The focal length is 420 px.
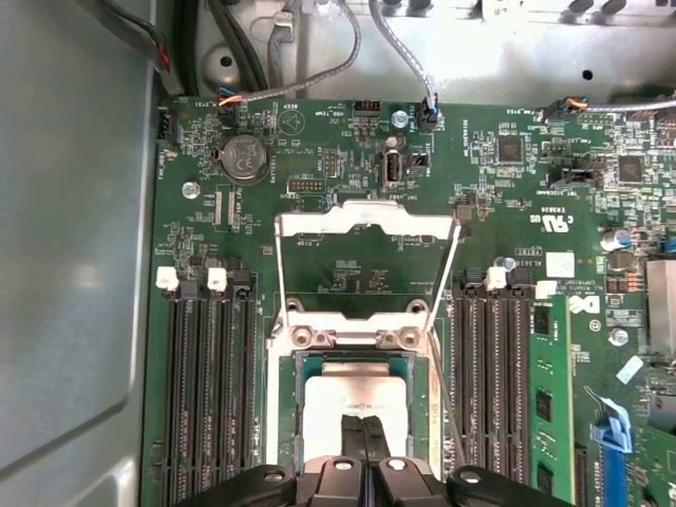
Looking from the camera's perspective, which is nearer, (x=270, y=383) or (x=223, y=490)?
(x=223, y=490)

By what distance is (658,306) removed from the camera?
0.605 feet

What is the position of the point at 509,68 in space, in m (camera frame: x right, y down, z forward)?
(0.088, -0.098, 0.214)

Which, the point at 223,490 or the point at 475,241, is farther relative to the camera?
the point at 475,241

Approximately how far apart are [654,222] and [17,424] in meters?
0.256

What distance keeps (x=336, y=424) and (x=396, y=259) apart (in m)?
0.075

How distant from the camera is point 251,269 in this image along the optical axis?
186 millimetres

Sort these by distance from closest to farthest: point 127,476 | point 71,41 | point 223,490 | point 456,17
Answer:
point 223,490
point 71,41
point 127,476
point 456,17

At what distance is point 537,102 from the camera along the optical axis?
212 mm

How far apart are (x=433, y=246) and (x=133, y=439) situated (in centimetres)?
15.3

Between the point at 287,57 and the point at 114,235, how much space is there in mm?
123

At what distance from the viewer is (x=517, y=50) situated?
0.704ft

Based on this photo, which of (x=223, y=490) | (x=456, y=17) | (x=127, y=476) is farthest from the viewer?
(x=456, y=17)

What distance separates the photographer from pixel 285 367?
0.182m

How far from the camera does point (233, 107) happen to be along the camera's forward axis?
0.182 m

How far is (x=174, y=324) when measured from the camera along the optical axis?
7.08 inches

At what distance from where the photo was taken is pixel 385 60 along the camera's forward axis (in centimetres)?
21.2

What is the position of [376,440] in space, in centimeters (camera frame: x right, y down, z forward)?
(1.2, 5.8, 13.2)

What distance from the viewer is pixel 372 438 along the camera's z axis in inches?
5.24

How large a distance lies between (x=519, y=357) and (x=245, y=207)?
0.139 meters

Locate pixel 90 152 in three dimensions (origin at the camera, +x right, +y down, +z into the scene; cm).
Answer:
(-8.5, -3.6, 14.1)

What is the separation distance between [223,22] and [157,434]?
197 millimetres

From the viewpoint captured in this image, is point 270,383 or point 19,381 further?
point 270,383
